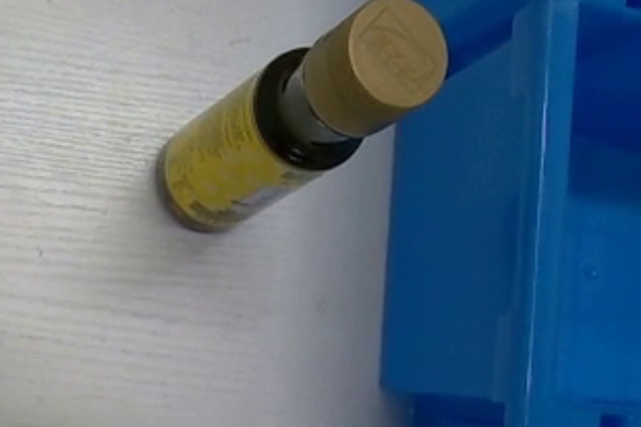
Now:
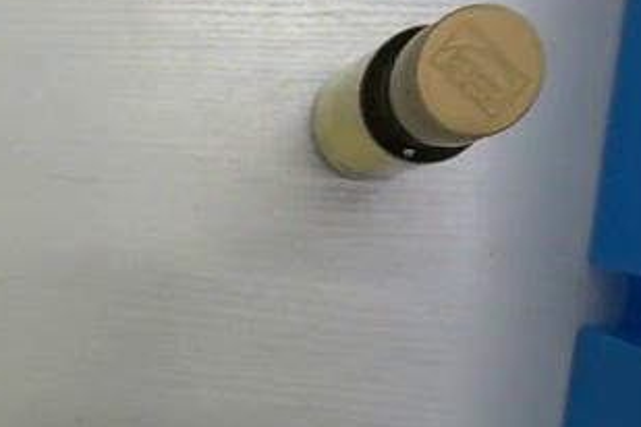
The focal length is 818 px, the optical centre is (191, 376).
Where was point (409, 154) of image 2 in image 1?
[295, 156]
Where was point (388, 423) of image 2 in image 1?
out of view
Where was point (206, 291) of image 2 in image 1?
[50, 338]
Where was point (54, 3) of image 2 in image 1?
out of view
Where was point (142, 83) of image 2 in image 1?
out of view
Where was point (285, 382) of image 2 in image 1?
out of view
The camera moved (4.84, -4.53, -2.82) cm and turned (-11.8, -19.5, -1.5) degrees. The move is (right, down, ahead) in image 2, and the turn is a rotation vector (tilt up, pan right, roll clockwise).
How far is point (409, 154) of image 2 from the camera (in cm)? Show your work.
Same point in image 1: (295, 156)
Lens distortion: small
With the camera's turn undone = (295, 156) rotated by (11.8, 19.5, 1.5) degrees = (639, -72)
Disparity in x = 639 - 409 = 230 px
Pixels from centre = 639 - 191 = 448 px
Depth = (focal length * move right - pixels from centre * move ahead) / disparity = (818 * 4.84 - 448 * (-2.82)) / 230 = (3959.12 - (-1263.36)) / 230 = 5222.48 / 230 = 22.7 cm
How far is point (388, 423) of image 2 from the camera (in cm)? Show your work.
Same point in image 1: out of view, so can't triangulate
Depth ~ 34.9 cm
